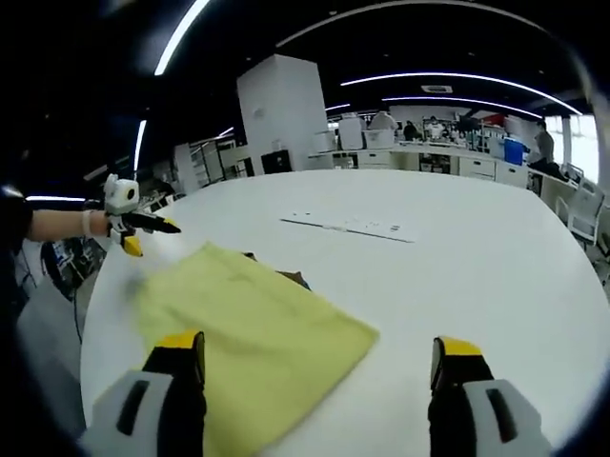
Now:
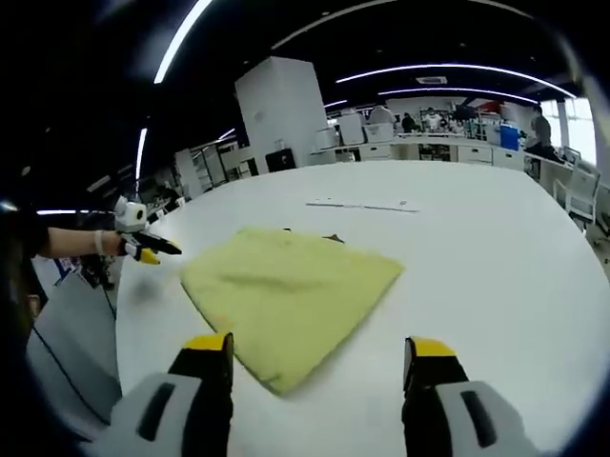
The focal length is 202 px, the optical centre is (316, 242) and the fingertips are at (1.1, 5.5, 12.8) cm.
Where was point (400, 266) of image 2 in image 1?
[373, 334]
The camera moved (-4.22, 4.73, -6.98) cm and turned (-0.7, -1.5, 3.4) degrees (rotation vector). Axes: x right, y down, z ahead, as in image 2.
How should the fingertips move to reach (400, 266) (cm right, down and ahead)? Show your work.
Same point in image 1: (373, 334)
Lens distortion: too large to triangulate
Estimated depth ≈ 23.0 cm
Right of the camera ≈ 10.3 cm
Down from the camera ≈ 2.9 cm
From the fingertips = (right, down, depth) - fingertips = (10.3, 2.9, 23.0) - (1.1, 5.5, 12.8) = (9.2, -2.6, 10.2) cm
Is that point where the fingertips would close? no
